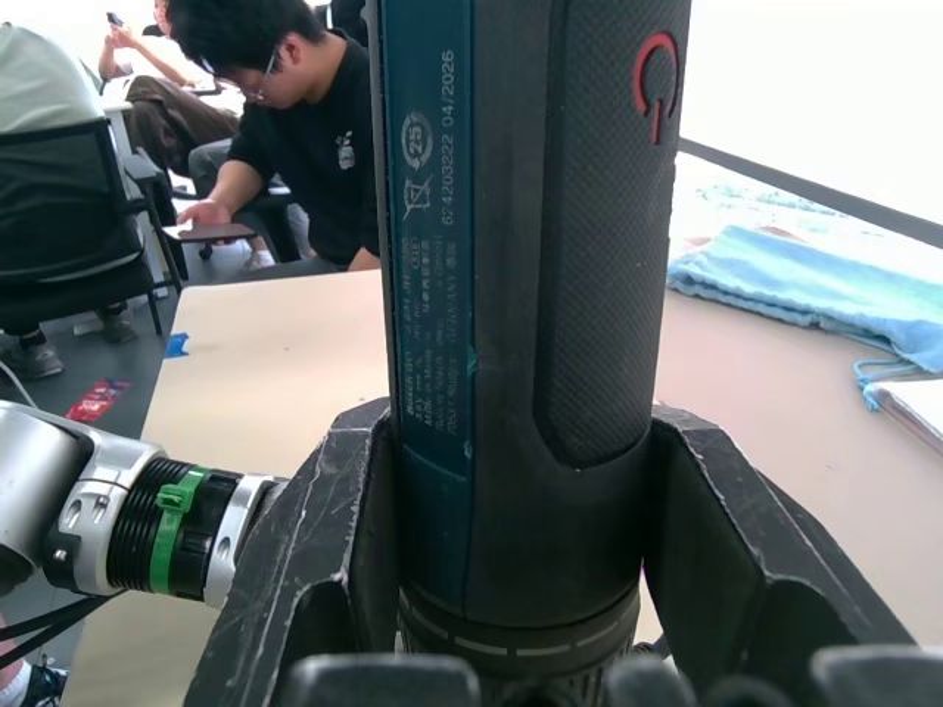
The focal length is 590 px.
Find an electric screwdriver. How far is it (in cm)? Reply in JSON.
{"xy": [528, 114], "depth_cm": 5.8}
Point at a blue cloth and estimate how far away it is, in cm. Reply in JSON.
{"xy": [771, 276], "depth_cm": 63.3}
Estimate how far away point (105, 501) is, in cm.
22.7
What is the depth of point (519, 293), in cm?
6.2
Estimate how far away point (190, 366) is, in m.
0.496
